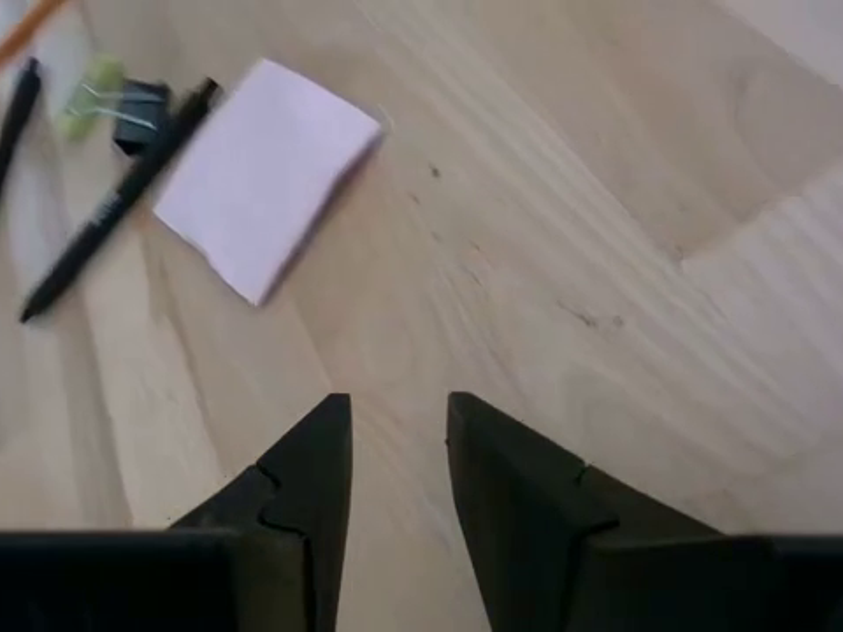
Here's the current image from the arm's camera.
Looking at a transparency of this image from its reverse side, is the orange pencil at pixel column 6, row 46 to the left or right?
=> Right.
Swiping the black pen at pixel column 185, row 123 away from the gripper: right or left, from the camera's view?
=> Left.
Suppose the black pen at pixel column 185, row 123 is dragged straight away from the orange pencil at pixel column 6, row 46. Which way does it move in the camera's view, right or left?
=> Right.
